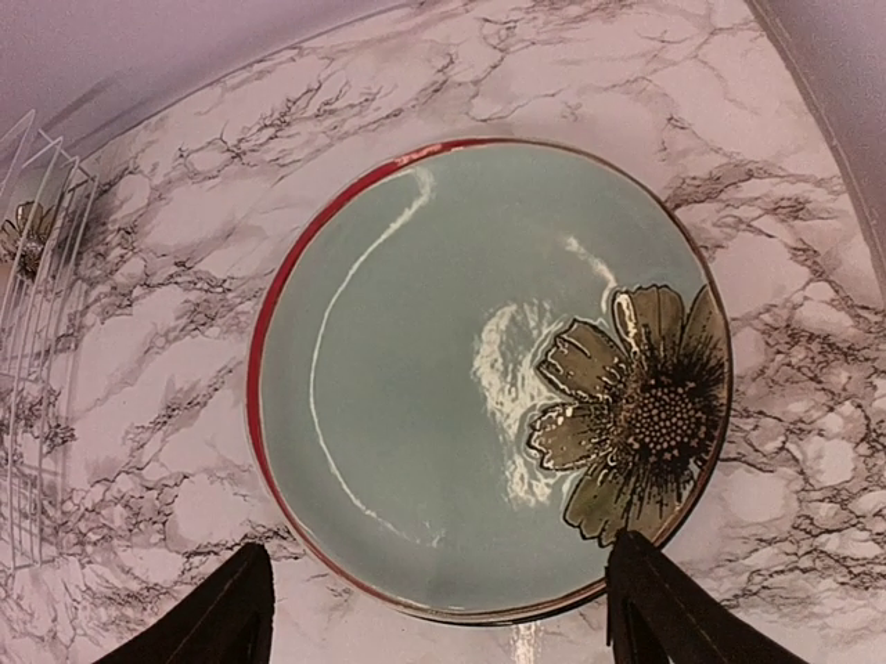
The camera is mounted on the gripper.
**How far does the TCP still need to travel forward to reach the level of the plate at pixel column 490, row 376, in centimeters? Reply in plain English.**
The gripper's remaining advance to be level with the plate at pixel column 490, row 376 is 11 centimeters.

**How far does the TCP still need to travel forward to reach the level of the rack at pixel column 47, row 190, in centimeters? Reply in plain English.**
The gripper's remaining advance to be level with the rack at pixel column 47, row 190 is 27 centimeters.

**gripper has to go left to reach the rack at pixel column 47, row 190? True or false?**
true

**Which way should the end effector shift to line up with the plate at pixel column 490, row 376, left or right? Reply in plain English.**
To bring the tool in line with the plate at pixel column 490, row 376, nudge it right.

